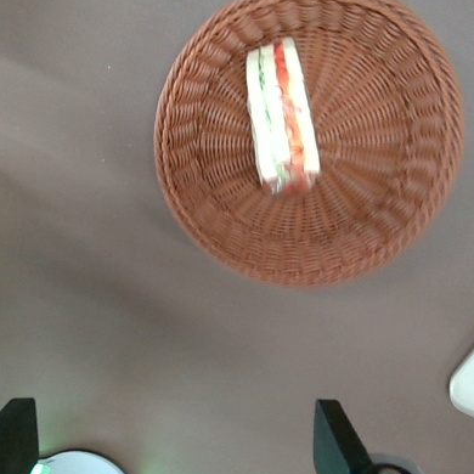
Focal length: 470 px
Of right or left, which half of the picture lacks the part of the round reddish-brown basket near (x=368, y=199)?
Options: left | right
left
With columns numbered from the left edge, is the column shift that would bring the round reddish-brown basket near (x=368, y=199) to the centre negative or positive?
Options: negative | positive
negative
